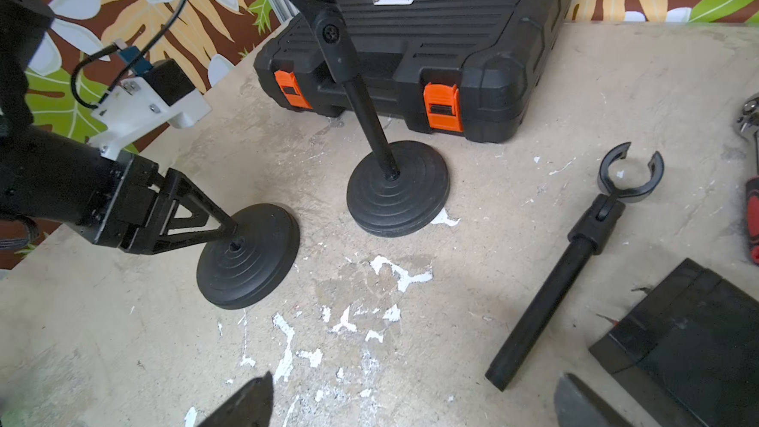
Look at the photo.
lateral gap from the jaws to the assembled stand at pixel (x=397, y=190): 1.5 centimeters to the left
the C-shaped clip at pixel (x=631, y=174) fingertip range: 27.2 centimeters
lateral and vertical end effector move to the closed black tool case at pixel (x=446, y=37): 3.4 centimeters to the right; 11.9 centimeters up
the loose pole at pixel (x=557, y=280) L/R of the gripper: right
